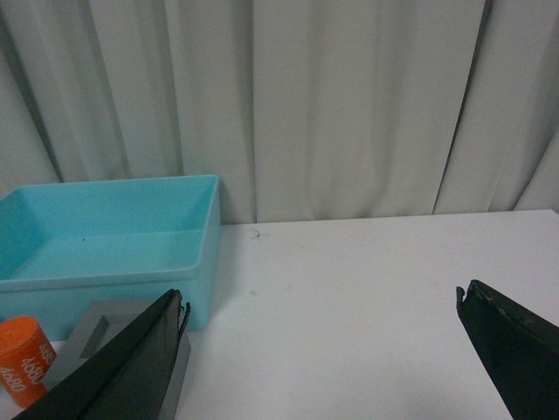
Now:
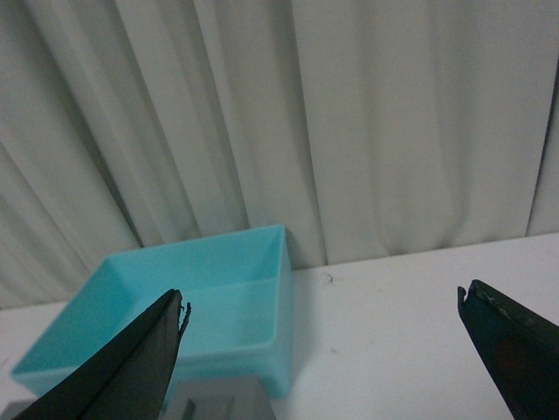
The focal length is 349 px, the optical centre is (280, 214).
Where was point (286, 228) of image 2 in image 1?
[220, 180]
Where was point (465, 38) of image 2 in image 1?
[404, 19]
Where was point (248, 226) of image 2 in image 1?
[182, 172]
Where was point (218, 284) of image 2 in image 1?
[144, 230]
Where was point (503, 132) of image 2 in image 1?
[425, 114]
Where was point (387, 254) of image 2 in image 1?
[313, 217]
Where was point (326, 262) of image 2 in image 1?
[255, 220]
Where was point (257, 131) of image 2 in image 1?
[203, 73]
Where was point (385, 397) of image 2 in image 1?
[296, 333]
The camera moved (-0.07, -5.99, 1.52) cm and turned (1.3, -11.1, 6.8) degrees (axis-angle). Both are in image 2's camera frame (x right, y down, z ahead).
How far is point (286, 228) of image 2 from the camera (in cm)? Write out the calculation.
Same point in image 1: (220, 180)
Lens distortion: small
Without the rotation = (220, 180) rotated by (-1.3, 11.1, -6.8) degrees = (285, 192)
Parallax in y = 192 - 228 = -36 px
Pixels from centre = 192 - 214 = -22 px
Depth = (focal length × move down - pixels from centre × move ahead) / parallax = (349 × (-5.99) - (-22) × 1.52) / (-36) = (-2090.51 - (-33.44)) / (-36) = -2057.07 / (-36) = 57.1 cm
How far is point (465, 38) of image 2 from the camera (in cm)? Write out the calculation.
Same point in image 1: (404, 19)
Lens distortion: small
Without the rotation = (404, 19) rotated by (-1.3, 11.1, -6.8) degrees = (458, -5)
Parallax in y = -5 - 38 = -43 px
Pixels from centre = -5 - 214 = -219 px
Depth = (focal length × move down - pixels from centre × move ahead) / parallax = (349 × (-5.99) - (-219) × 1.52) / (-43) = (-2090.51 - (-332.88)) / (-43) = -1757.63 / (-43) = 40.9 cm
